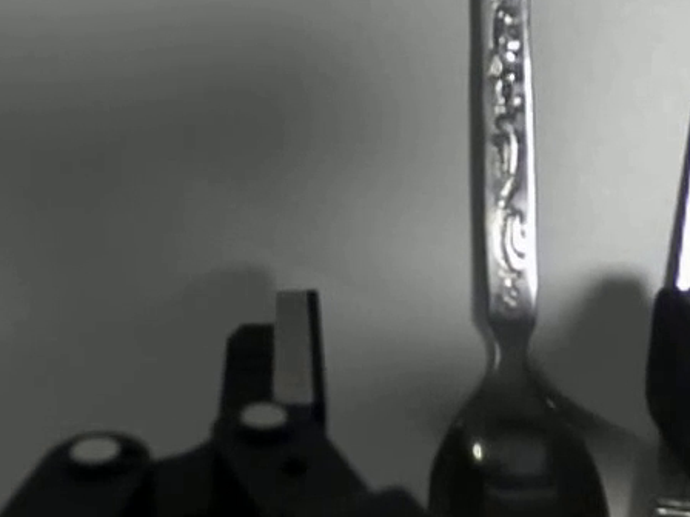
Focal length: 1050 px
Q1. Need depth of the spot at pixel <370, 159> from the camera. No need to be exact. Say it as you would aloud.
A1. one hundred seventy-six millimetres

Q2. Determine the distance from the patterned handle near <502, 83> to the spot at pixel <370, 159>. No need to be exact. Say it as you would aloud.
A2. twenty-five millimetres

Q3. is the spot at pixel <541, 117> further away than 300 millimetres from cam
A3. no

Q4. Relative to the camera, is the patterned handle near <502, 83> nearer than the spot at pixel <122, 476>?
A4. no

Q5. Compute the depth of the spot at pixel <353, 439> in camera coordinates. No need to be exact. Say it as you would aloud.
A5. one hundred eighty-two millimetres

